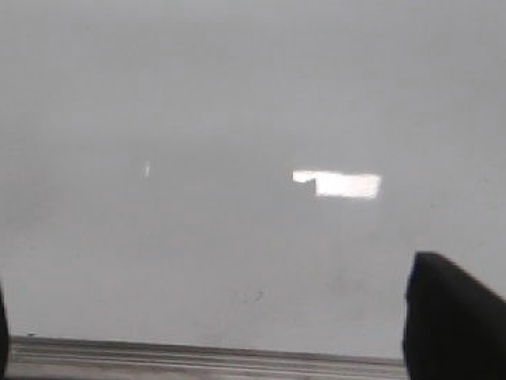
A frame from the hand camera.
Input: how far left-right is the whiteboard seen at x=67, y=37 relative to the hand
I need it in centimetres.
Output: Maybe 6.2 cm left.
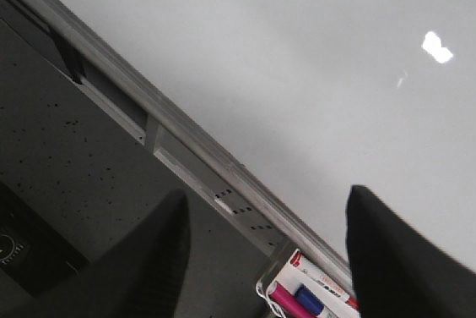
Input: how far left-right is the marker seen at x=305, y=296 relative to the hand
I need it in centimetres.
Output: Maybe 3.8 cm right.
